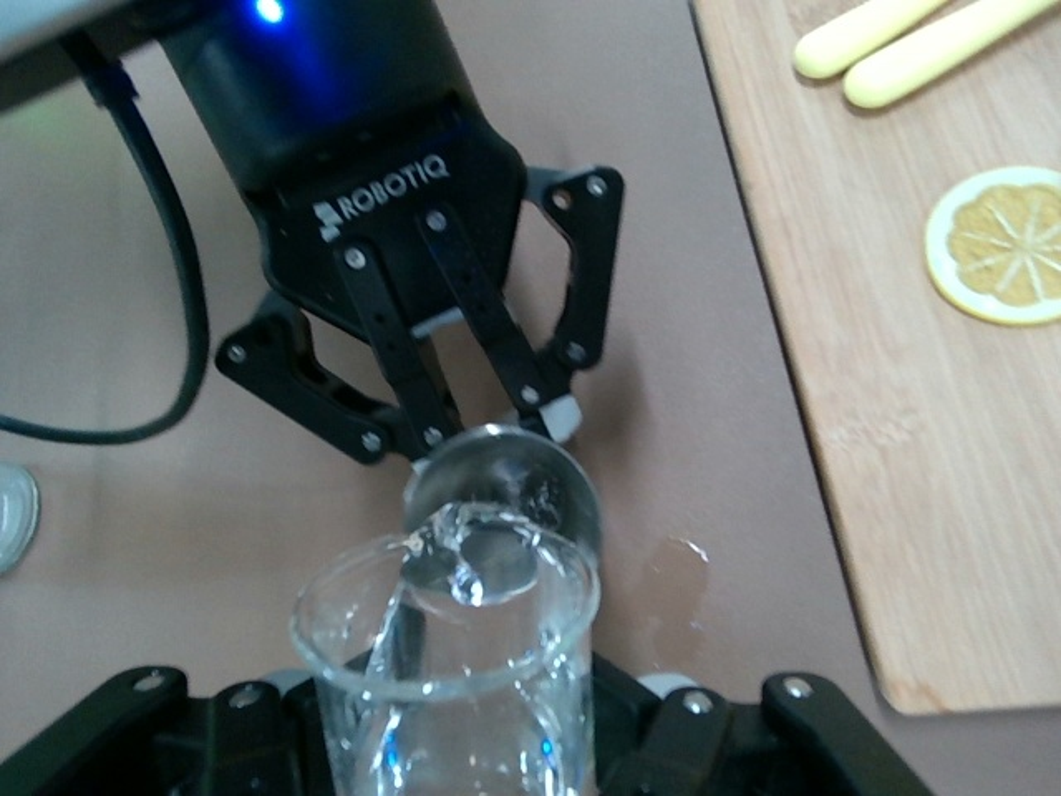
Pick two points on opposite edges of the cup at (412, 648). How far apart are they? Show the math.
Actual size: about 5.2 cm
Endpoints: (299, 648), (589, 648)
Size in pixels = 589 - 299 = 290 px
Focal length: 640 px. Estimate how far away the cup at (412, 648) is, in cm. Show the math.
Distance = focal length * actual size / size in pixels = 640 * 5.2 / 290 = 11.5 cm
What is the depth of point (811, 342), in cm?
24.2
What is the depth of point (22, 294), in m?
0.449
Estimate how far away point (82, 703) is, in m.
0.098
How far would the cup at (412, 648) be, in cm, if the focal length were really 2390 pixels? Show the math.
Distance = focal length * actual size / size in pixels = 2390 * 5.2 / 290 = 42.9 cm
